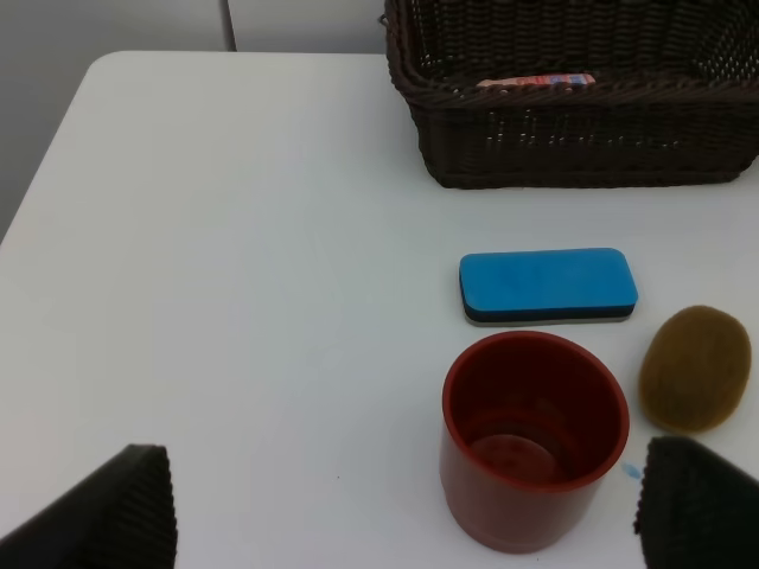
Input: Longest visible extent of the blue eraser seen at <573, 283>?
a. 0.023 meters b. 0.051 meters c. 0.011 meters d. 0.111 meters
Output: d.
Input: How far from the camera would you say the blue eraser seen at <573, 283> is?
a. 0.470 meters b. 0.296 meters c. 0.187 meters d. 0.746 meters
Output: a.
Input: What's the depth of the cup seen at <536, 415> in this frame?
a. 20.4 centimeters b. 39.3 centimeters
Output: b.
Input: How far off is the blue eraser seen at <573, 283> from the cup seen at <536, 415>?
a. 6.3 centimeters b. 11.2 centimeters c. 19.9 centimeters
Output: b.
